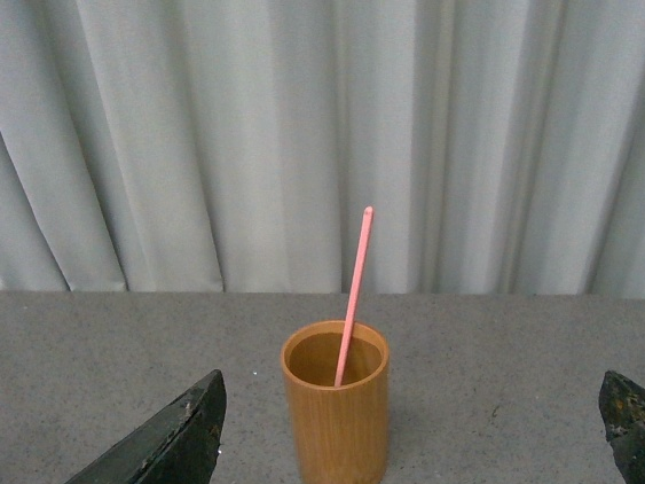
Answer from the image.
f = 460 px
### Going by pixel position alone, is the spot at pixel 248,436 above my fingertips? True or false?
false

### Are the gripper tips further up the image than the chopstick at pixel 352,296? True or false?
false

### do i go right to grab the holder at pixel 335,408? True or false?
false

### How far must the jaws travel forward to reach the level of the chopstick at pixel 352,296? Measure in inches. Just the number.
9.3

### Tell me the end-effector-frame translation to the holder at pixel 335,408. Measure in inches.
left by 1.2, down by 6.7, forward by 6.2

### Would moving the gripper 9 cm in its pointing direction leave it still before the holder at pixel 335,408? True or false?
true

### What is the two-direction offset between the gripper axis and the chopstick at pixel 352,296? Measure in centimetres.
left by 2.0, down by 12.6

